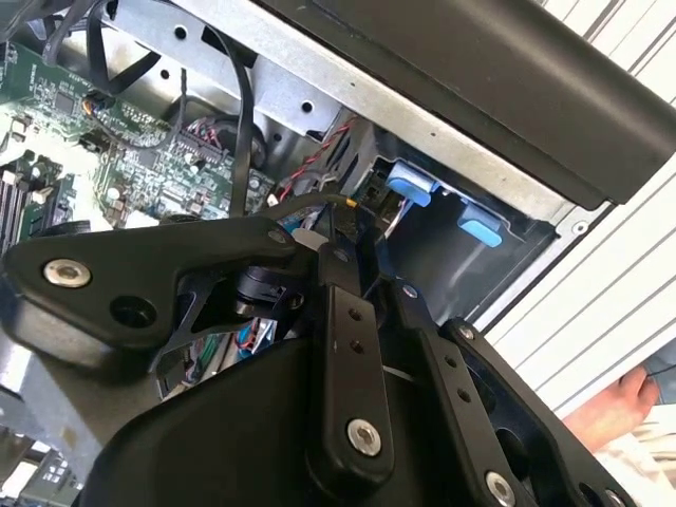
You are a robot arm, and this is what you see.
camera-to-pixel (658, 439) distance:
59.2 cm
pixel (533, 92) to pixel (658, 439) straight line:
69.8 cm
nearest pick (pixel (237, 174), pixel (55, 221)):
pixel (237, 174)
